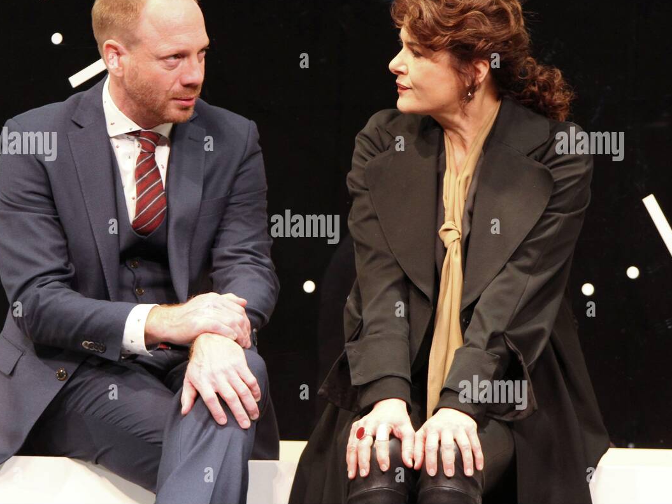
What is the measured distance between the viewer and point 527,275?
502cm

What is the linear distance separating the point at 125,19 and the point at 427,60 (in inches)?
30.3

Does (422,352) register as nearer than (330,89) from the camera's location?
Yes

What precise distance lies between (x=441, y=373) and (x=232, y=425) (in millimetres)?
609

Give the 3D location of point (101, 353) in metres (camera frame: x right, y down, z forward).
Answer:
(-0.54, 0.23, 5.02)

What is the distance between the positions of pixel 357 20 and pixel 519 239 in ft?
6.01

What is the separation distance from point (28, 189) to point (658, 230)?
86.6 inches

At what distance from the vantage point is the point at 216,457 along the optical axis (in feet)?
15.0

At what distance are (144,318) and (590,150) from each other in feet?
7.24

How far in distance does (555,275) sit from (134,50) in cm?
118

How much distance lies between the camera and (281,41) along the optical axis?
6.74 m

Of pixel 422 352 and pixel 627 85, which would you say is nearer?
pixel 422 352

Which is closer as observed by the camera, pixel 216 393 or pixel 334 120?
pixel 216 393

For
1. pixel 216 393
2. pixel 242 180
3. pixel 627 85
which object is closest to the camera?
pixel 216 393

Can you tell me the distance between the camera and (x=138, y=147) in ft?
18.0

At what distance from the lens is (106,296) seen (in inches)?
211

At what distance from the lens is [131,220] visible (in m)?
5.36

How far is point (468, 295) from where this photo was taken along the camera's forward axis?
5.02 metres

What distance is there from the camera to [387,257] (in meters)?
5.17

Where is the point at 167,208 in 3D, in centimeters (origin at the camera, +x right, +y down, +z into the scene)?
(-41, -11, 539)

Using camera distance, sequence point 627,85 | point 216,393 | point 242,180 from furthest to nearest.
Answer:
point 627,85
point 242,180
point 216,393

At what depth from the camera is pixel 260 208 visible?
5.62 m

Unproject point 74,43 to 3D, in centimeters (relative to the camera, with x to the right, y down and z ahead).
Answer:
(-80, -64, 671)
